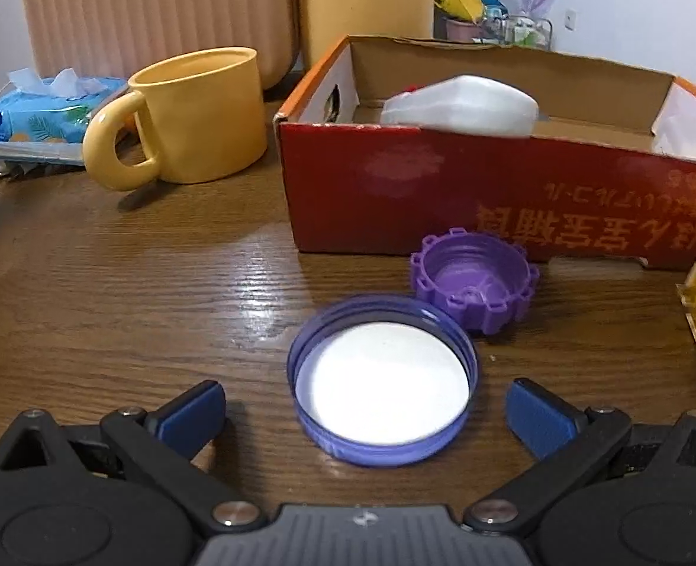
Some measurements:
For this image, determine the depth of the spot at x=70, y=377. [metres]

~0.170 metres

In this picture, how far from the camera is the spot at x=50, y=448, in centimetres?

~7.2 centimetres

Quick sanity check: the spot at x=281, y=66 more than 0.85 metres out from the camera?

nope

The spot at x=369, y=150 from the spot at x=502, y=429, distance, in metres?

~0.123 metres

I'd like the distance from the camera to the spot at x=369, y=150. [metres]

~0.180 metres

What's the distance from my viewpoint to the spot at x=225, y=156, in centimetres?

~29.0 centimetres

